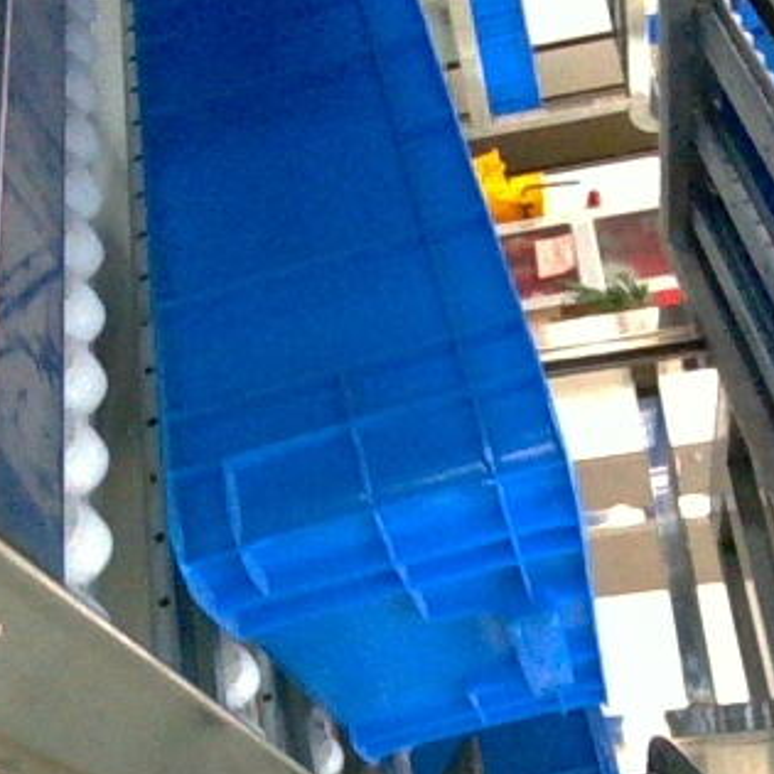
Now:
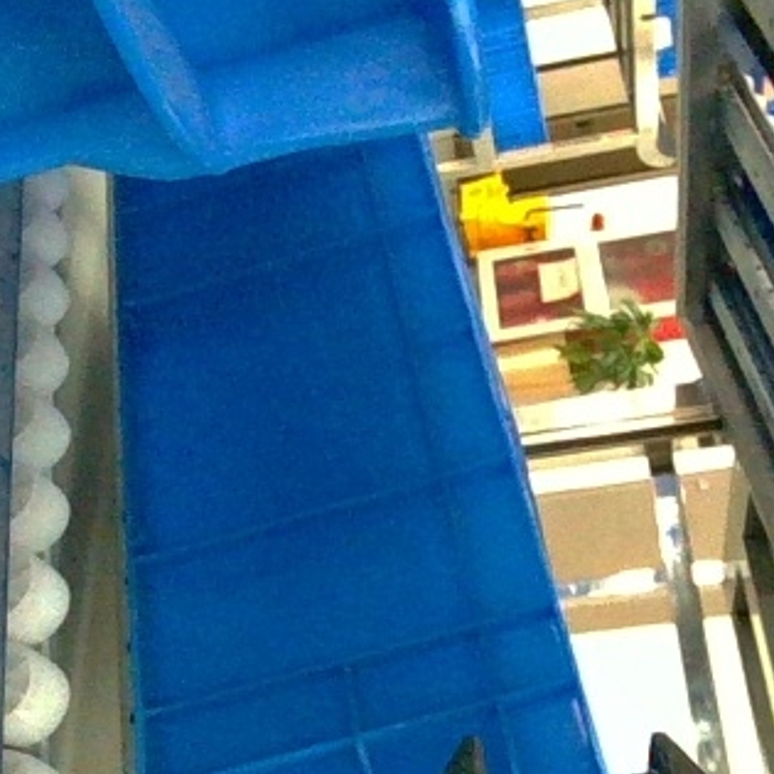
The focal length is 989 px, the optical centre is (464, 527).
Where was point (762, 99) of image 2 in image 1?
[739, 16]
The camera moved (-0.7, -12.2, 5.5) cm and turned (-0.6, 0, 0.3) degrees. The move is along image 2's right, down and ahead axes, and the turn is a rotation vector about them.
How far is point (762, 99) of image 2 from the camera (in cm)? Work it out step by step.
Match in image 1: (739, 16)
Lens distortion: small
Without the rotation = (739, 16) rotated by (0.6, 0, -0.3) degrees = (738, 1)
Shift in y = 1 − 99 = -98 px
Pixels from centre = 1 − 527 = -526 px
Depth = (focal length × move down − pixels from centre × move ahead) ÷ shift = (989 × (-12.2) − (-526) × 5.5) ÷ (-98) = (-12065.8 − (-2893)) ÷ (-98) = -9172.8 ÷ (-98) = 93.6 cm
